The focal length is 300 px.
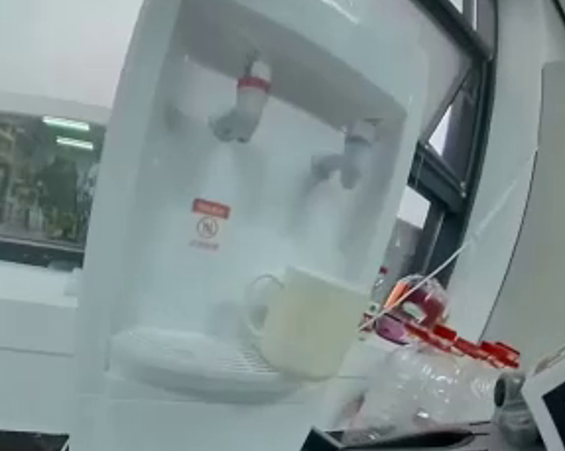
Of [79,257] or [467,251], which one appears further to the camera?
[467,251]

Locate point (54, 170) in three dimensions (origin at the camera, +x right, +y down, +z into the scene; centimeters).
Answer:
(-57.0, -18.8, 66.7)

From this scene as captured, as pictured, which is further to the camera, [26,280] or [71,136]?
[71,136]

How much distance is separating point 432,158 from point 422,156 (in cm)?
6.5

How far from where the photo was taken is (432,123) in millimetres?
1567

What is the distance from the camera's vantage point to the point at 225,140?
275mm

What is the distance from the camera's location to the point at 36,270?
0.548 m

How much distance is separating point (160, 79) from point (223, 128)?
0.066m

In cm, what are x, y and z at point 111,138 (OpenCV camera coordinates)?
(-11.4, -6.8, 19.7)

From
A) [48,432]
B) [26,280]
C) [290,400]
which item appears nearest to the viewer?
[290,400]

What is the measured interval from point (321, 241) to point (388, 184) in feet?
0.317

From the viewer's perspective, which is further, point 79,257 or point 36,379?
point 79,257

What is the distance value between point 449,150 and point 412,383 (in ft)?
3.996

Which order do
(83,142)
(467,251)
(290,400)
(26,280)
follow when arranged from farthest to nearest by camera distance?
(467,251) > (83,142) > (26,280) > (290,400)

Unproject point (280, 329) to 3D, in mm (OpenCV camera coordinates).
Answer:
(1, 90, 254)

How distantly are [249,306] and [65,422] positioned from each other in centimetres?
49.3

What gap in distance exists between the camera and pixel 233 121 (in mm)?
238

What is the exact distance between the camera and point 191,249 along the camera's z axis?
261 millimetres

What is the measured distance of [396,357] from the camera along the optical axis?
2.610 ft

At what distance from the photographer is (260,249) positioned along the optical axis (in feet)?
0.975

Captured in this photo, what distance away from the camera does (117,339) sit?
20.1 centimetres

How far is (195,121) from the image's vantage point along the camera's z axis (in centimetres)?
26.0

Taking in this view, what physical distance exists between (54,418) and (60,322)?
21.3 centimetres
